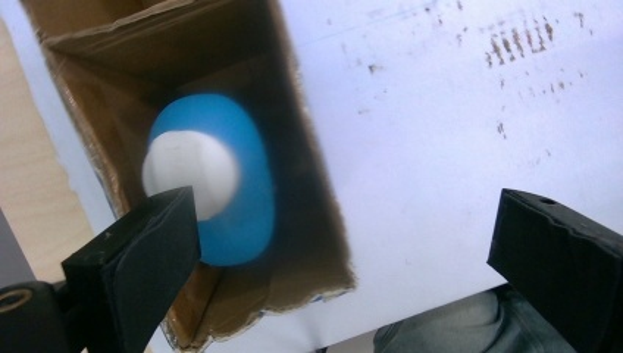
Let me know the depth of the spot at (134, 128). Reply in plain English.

The distance from the camera to the spot at (134, 128) is 17.8 cm.

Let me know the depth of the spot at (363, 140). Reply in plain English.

The distance from the camera to the spot at (363, 140) is 30.9 cm.

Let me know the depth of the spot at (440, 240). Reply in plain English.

The distance from the camera to the spot at (440, 240) is 32.7 cm.

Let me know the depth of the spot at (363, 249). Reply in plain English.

The distance from the camera to the spot at (363, 249) is 32.2 cm.

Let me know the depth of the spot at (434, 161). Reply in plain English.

The distance from the camera to the spot at (434, 161) is 31.6 cm.

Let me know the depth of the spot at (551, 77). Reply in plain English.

The distance from the camera to the spot at (551, 77) is 31.5 cm.

